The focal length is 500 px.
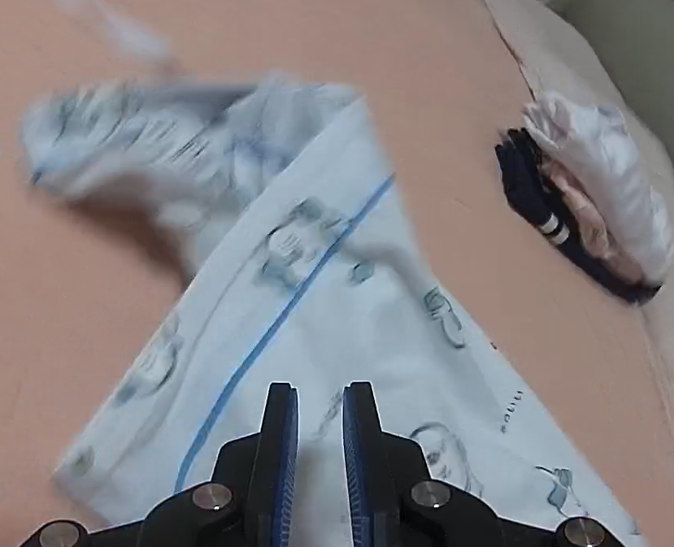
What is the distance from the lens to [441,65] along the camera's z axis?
21.43 inches

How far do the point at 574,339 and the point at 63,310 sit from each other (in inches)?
14.49

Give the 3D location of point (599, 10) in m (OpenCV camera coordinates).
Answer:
(0.749, -0.735, 1.135)

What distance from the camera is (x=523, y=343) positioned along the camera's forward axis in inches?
12.94

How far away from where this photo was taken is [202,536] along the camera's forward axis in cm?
6.7

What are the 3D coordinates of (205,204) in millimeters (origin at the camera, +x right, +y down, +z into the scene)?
(-51, -27, 188)

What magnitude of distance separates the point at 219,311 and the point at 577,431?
275 mm

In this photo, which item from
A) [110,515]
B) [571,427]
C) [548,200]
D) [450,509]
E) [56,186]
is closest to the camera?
[450,509]

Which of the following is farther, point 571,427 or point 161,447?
point 571,427

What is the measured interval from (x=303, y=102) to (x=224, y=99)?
3.8 cm

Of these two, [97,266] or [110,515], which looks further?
[97,266]

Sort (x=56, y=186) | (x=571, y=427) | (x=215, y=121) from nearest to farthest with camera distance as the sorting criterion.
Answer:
1. (x=56, y=186)
2. (x=215, y=121)
3. (x=571, y=427)

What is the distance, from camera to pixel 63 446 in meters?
0.138

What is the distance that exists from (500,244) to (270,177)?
240 mm

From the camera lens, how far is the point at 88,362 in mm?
158

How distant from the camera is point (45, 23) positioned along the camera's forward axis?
22.7 centimetres

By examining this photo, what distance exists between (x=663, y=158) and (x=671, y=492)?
0.725 m

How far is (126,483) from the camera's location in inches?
5.03

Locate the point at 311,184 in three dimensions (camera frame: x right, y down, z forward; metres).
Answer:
(-0.010, -0.037, 0.206)

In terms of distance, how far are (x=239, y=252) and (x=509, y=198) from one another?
0.325 m

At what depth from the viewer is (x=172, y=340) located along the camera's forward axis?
6.15 inches

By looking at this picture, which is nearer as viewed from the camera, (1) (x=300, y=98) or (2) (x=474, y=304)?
(1) (x=300, y=98)

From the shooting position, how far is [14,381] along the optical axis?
0.138 metres
